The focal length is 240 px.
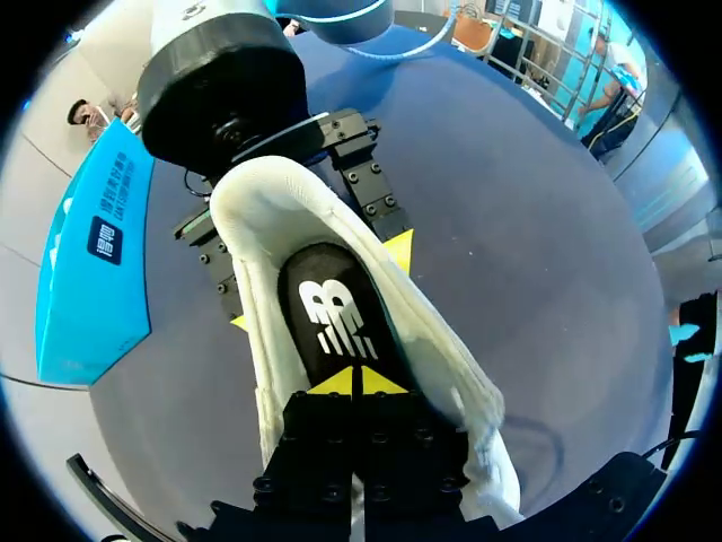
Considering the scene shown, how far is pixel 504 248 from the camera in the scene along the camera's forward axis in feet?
0.57

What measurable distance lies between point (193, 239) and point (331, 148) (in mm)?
92

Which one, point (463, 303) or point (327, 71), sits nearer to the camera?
point (463, 303)

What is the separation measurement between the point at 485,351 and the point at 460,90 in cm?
32.9

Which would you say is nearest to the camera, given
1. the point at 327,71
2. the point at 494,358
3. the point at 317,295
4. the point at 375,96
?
the point at 317,295

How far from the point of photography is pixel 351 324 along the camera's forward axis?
0.12 meters

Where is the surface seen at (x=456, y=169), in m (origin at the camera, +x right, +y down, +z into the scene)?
(0.093, -0.102, 0.199)

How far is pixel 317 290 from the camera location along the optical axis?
4.92 inches

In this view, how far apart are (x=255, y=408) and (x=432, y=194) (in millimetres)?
236

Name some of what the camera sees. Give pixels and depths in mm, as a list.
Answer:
- black insole (333,315): 124 mm

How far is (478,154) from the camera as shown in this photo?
202 mm

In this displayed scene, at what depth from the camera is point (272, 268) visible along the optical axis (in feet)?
0.38

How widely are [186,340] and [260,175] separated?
0.659 ft

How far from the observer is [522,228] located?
17.7cm

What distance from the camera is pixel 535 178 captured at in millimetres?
188

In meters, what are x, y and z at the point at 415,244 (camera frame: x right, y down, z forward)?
(0.045, -0.025, 0.184)

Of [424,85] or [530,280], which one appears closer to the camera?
[530,280]

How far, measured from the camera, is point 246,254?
0.312ft
